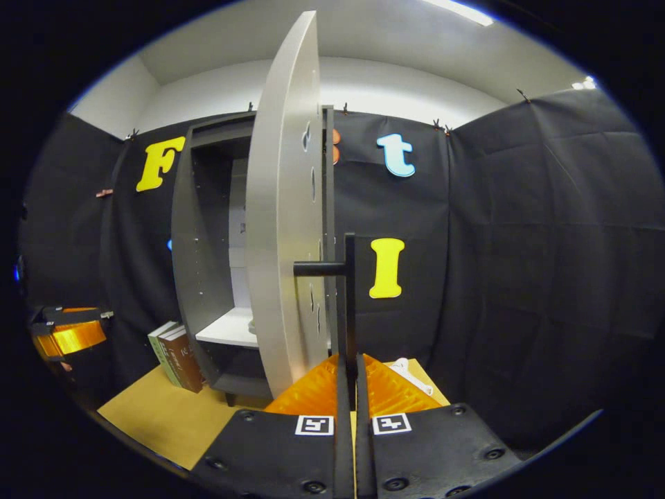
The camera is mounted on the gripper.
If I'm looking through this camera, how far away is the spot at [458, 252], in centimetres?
95.5cm from the camera.
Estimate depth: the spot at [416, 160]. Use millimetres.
962mm, roughly.
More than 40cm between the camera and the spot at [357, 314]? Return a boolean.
True
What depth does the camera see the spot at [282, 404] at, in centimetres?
Its depth is about 7.3cm.
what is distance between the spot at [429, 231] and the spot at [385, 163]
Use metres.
About 0.423m, straight-line.
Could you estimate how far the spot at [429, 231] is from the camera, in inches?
The camera is 39.1in from the spot at [429, 231].
